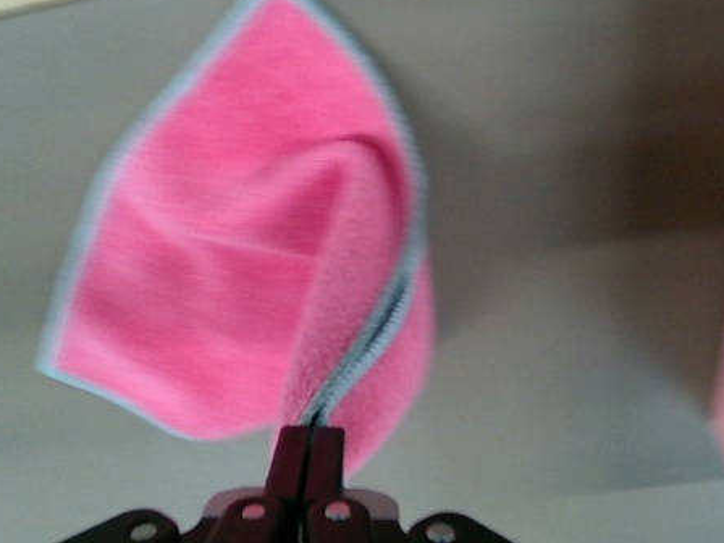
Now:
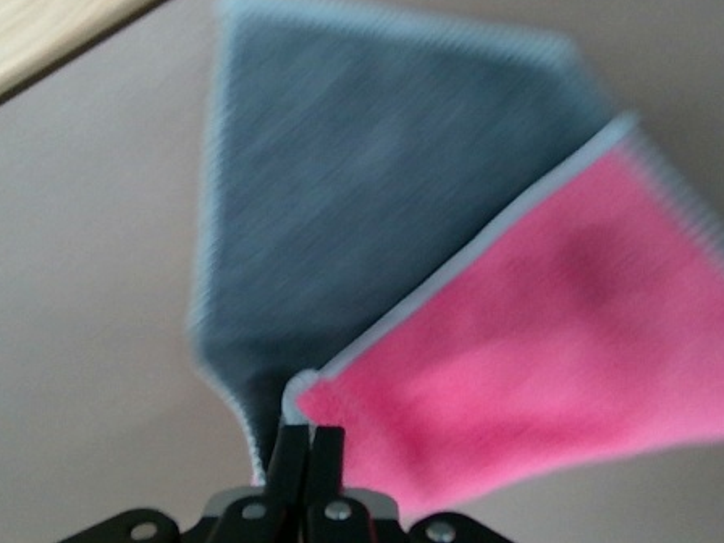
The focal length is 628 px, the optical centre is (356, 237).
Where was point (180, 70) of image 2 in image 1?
out of view
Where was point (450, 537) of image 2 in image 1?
on the gripper
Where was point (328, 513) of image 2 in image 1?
on the gripper
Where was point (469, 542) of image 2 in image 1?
on the gripper
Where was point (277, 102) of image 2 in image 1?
out of view
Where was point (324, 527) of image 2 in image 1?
on the gripper
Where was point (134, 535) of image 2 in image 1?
on the gripper
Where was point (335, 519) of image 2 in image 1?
on the gripper
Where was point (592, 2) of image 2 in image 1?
out of view
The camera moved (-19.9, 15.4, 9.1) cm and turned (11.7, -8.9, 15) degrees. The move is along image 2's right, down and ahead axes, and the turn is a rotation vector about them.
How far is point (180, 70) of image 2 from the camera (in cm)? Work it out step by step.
Match in image 1: out of view, so can't triangulate
Depth ≈ 20.1 cm
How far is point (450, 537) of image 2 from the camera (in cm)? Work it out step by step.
Match in image 1: it moves with the camera, so can't triangulate
Depth ≈ 10.7 cm
